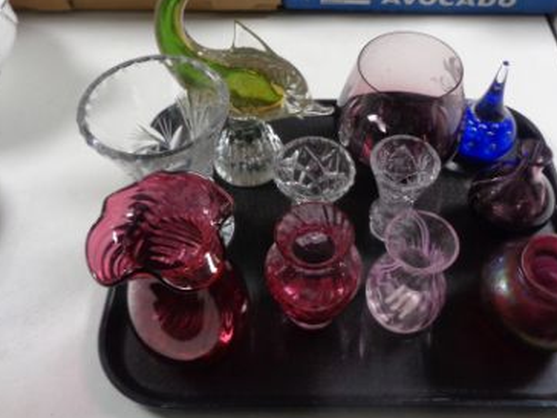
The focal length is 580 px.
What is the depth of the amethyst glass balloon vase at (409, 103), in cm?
45.4
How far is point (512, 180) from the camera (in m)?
0.422
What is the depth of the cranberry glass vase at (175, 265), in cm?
36.0
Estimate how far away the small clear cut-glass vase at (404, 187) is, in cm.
42.9
